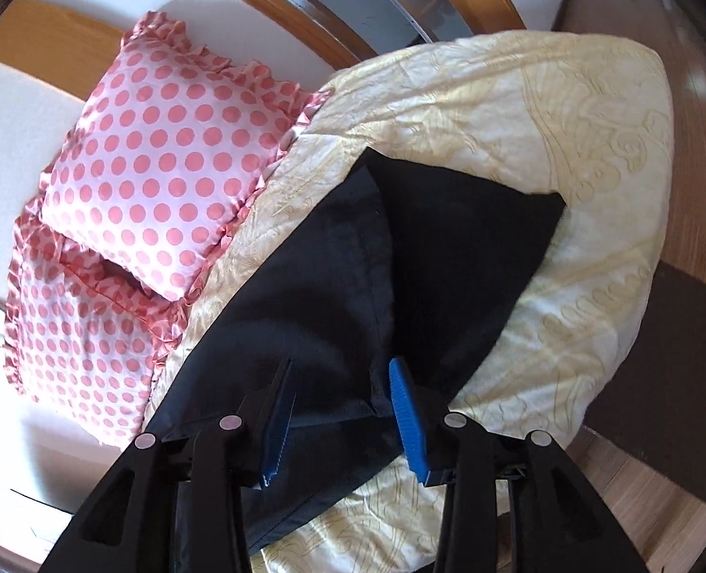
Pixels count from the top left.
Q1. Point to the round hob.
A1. Not in this picture.

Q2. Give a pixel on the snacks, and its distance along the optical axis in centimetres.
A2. Not in view.

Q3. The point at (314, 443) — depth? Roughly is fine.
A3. 15 cm.

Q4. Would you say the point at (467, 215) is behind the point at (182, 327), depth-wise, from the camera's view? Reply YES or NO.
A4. NO.

